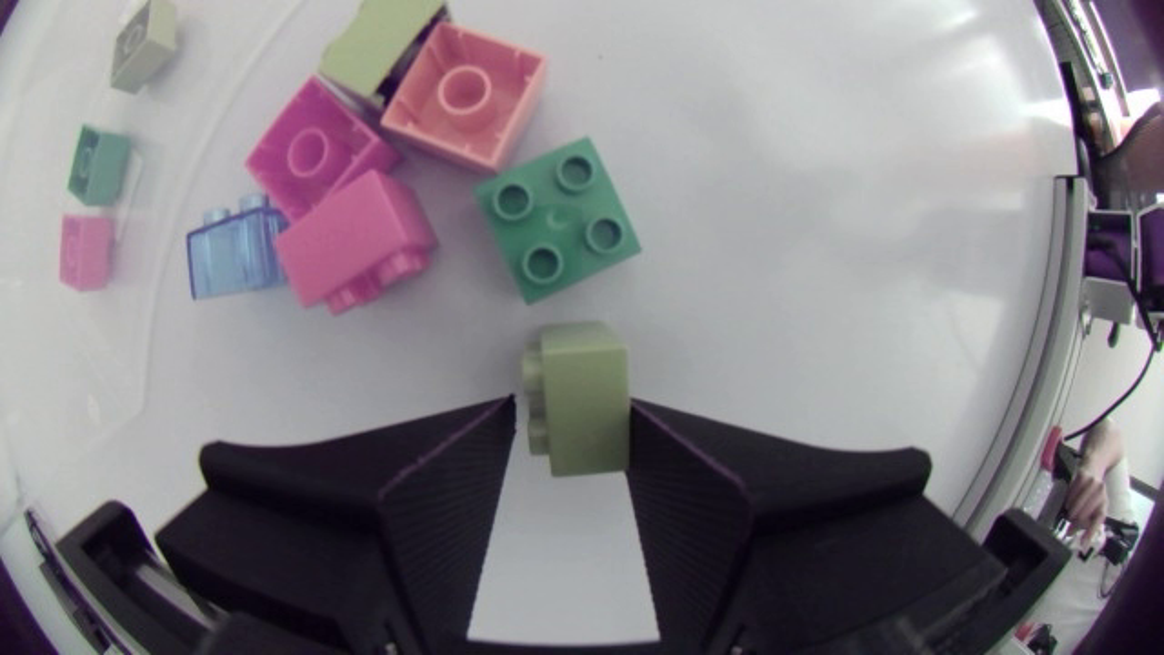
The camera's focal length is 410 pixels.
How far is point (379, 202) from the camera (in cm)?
8.2
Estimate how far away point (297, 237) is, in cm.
8.1
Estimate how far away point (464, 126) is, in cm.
9.4
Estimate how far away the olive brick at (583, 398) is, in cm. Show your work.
Real span ≈ 2.2 cm
Endpoints: (527, 401), (628, 396)
Span in the image = sqrt((628 - 527)^2 + (401 - 396)^2) = 101 px
Distance = focal length * real span / span in the image = 410 * 2.2 / 101 = 8.9 cm
